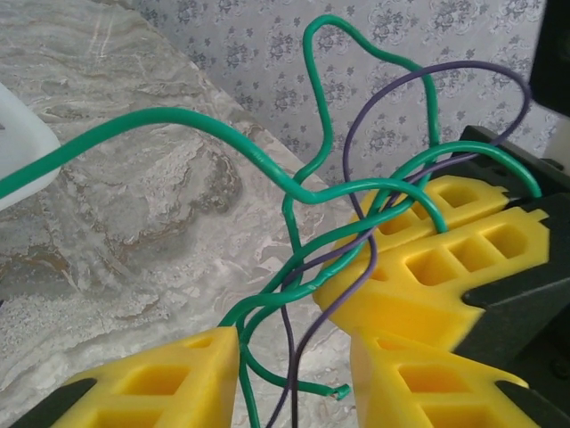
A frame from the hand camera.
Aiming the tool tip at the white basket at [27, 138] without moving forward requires six inches left and one inch up.
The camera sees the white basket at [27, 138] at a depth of eight inches.
